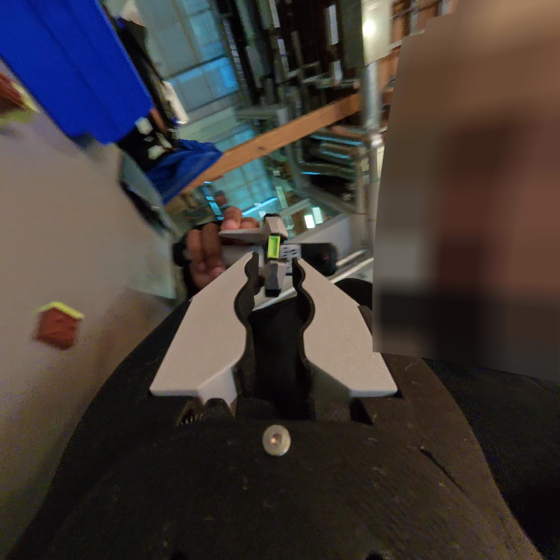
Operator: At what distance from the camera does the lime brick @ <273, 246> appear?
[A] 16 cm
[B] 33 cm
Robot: [A] 16 cm
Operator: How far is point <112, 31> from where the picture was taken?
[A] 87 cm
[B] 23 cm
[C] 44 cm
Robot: [B] 23 cm
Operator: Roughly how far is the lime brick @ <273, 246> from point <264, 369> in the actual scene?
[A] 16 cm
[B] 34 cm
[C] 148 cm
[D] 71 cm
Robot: [A] 16 cm
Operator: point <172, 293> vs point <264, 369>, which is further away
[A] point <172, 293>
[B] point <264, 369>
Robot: [A] point <172, 293>
